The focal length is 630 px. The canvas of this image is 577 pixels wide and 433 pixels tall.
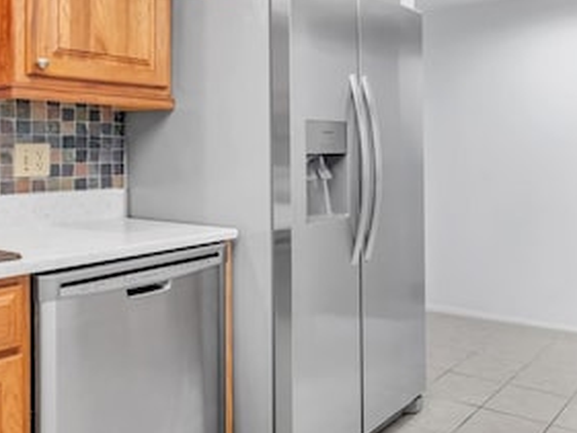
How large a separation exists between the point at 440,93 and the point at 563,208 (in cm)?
120

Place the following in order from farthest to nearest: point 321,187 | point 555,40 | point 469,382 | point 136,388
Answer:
1. point 555,40
2. point 469,382
3. point 321,187
4. point 136,388

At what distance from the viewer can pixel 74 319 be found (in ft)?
6.03

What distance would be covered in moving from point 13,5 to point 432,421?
225cm

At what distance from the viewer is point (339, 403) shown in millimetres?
2384

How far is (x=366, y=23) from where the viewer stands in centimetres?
237

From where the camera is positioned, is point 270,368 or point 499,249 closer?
point 270,368

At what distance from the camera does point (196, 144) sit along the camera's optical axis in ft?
7.83

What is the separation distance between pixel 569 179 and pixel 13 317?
330cm

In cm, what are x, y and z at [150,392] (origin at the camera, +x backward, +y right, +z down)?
(-203, -39, 51)

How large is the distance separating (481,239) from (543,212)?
50cm

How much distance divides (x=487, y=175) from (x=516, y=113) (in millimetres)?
475

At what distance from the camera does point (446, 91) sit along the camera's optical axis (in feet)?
14.4

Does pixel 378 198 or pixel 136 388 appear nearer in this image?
pixel 136 388

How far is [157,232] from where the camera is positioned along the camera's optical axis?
7.14 feet

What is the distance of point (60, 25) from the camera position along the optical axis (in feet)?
6.90

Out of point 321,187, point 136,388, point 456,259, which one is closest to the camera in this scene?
point 136,388

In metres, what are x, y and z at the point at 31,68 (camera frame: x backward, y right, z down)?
(-2.06, -0.76, -0.46)

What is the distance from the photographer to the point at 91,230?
7.47 ft

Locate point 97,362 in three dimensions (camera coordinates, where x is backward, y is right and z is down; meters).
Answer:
(-1.89, -0.50, 0.39)

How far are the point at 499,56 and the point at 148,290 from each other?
3.05 m

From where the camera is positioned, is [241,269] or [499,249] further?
[499,249]

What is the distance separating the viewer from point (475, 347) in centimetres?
378
